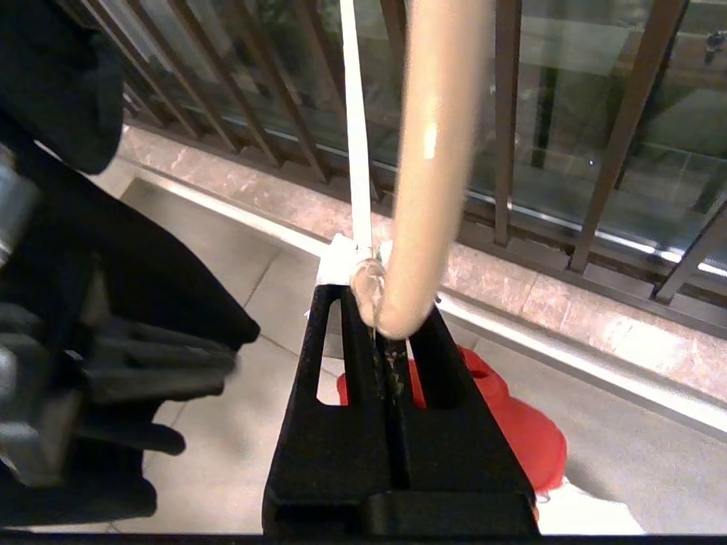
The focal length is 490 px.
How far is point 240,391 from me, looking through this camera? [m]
The depth is 1.236 metres.

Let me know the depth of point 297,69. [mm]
Depth: 788 millimetres.

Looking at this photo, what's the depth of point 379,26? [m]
It's about 0.618 metres away.

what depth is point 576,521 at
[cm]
62.5 centimetres, roughly.

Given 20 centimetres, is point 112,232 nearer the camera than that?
No

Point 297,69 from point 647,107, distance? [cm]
Best guess: 50.6 centimetres.

